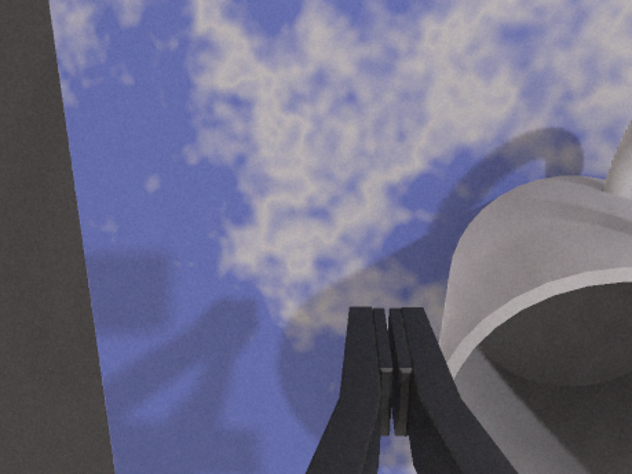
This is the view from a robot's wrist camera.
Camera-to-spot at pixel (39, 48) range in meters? 1.28 m.
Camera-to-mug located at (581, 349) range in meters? 0.21 m.
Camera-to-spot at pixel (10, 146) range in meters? 1.37 m.
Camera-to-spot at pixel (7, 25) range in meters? 1.28 m.
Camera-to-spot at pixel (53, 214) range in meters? 1.39 m.
